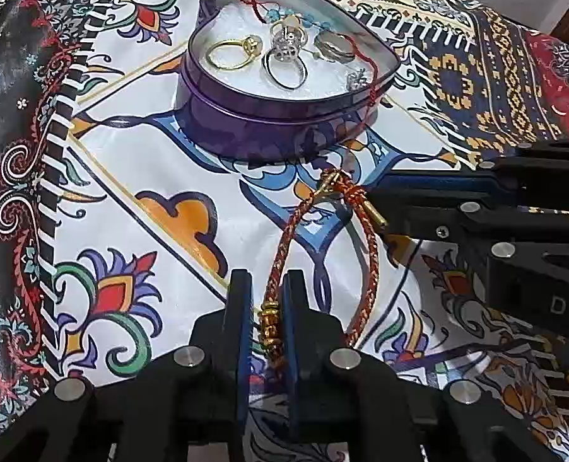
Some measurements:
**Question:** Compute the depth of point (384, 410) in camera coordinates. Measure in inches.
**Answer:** 2.6

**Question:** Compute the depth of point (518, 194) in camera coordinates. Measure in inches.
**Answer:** 5.4

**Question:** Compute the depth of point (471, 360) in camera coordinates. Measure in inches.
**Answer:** 4.8

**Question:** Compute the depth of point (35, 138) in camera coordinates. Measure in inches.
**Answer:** 5.5

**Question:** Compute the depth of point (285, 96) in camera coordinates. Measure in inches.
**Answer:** 5.7

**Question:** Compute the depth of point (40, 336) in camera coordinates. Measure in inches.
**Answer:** 4.7

